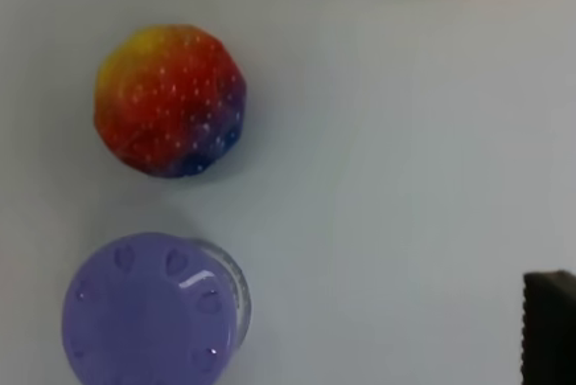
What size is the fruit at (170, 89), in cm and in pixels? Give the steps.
Physical size ≈ 6.6 cm
Opposite edges: (170, 25), (170, 176)
Size in pixels = 176 − 25 = 151 px
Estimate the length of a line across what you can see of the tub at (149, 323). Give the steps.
Physical size ≈ 7.9 cm
Opposite edges: (78, 271), (225, 367)
Size in pixels = √((225 − 78)² + (367 − 271)²) = 176 px
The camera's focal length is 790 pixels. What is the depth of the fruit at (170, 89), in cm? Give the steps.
Depth = focal length × physical size ÷ size in pixels = 790 × 6.6 ÷ 151 = 34.5 cm
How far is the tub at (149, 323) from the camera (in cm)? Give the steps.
Depth = focal length × physical size ÷ size in pixels = 790 × 7.9 ÷ 176 = 35.5 cm
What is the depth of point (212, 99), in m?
0.343
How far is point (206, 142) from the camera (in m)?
0.347
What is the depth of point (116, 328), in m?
0.345
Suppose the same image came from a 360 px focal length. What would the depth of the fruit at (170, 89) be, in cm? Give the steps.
Depth = focal length × physical size ÷ size in pixels = 360 × 6.6 ÷ 151 = 15.7 cm
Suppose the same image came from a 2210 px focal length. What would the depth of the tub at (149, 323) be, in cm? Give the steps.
Depth = focal length × physical size ÷ size in pixels = 2210 × 7.9 ÷ 176 = 99.2 cm
